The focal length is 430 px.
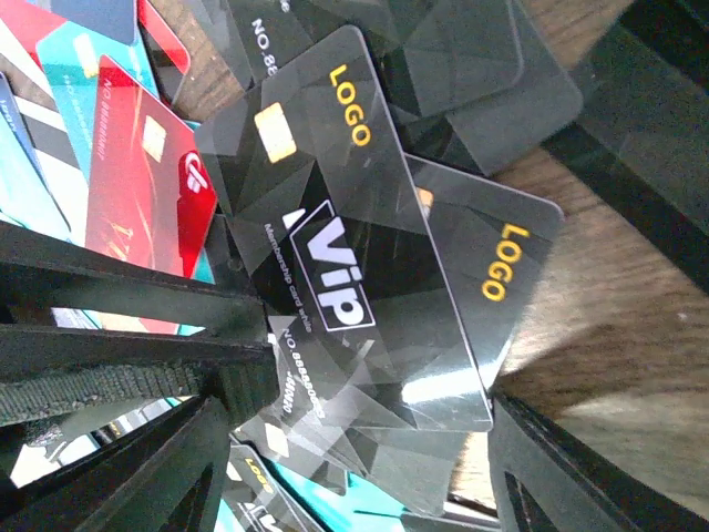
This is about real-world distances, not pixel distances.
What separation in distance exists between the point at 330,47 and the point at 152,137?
0.07 meters

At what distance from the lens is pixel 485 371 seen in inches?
3.42

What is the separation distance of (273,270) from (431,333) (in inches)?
1.69

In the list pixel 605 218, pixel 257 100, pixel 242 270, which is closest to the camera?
pixel 605 218

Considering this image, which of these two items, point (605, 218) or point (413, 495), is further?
point (413, 495)

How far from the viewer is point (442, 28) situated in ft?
0.23

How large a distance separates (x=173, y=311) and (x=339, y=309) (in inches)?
1.72

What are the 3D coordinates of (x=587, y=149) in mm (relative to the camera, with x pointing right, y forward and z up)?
(37, 67, 18)

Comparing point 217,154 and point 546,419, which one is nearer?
point 546,419

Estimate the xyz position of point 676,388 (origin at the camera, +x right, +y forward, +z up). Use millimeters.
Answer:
(55, 73, -21)

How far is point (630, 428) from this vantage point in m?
0.08

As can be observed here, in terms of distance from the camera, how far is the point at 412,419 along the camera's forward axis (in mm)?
100

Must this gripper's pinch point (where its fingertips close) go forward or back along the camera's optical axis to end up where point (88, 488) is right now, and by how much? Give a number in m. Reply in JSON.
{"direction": "back", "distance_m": 0.037}

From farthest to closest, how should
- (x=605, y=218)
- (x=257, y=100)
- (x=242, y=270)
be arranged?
(x=242, y=270), (x=257, y=100), (x=605, y=218)

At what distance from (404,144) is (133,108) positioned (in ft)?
0.28

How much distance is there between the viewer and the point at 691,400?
72 millimetres

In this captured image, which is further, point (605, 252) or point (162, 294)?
point (162, 294)

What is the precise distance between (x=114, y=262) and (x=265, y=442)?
7.8 centimetres

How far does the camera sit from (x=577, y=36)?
6.3 centimetres

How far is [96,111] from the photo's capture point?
0.13 metres

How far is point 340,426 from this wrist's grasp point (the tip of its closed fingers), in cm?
2.3

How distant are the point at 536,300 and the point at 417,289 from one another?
0.02m

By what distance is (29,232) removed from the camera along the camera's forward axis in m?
0.10

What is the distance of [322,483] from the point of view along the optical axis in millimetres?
136

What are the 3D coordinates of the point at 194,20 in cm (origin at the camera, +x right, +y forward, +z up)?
(-3.7, 10.1, 5.8)

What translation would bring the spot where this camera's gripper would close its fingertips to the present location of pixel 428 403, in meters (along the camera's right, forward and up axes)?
(0.015, 0.001, 0.004)

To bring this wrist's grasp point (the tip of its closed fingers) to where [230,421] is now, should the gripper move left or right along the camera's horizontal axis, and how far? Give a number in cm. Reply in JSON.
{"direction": "left", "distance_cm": 3.0}
